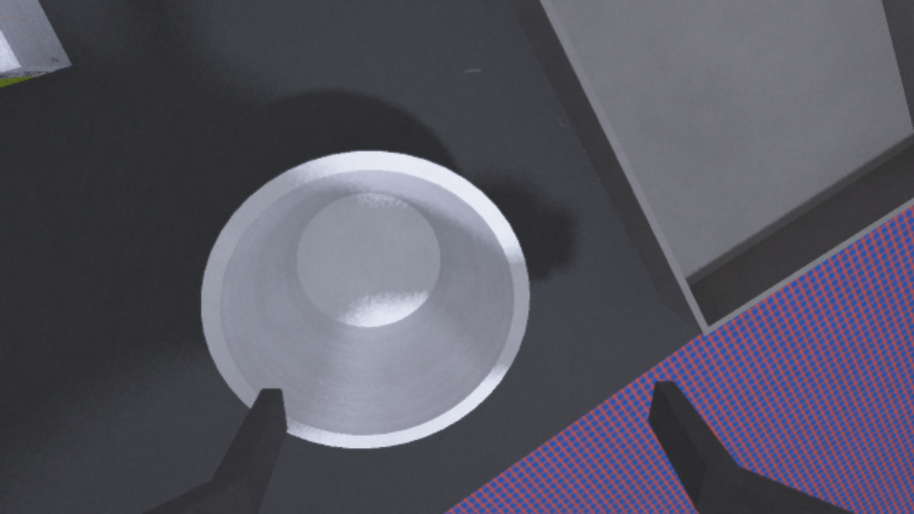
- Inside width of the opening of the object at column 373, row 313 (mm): 81
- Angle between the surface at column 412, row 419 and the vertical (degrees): 20
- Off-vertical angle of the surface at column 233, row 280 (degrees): 19
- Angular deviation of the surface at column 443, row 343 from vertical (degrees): 21
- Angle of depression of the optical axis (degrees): 68
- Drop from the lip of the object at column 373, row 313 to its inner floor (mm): 42
